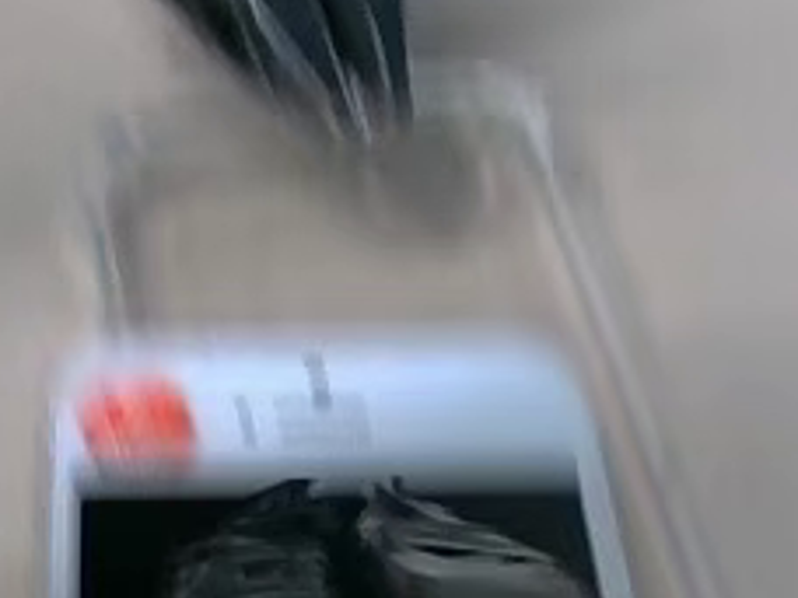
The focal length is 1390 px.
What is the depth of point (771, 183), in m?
0.168
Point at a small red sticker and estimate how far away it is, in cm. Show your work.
Pixel: (134, 417)
Edge pixels: (78, 419), (190, 419)
Size in the image = 190 - 78 = 112 px
Real size: about 1.2 cm
Depth = focal length * real size / size in the image = 1390 * 1.2 / 112 = 14.9 cm
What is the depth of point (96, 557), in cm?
14.0
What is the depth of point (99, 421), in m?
0.147
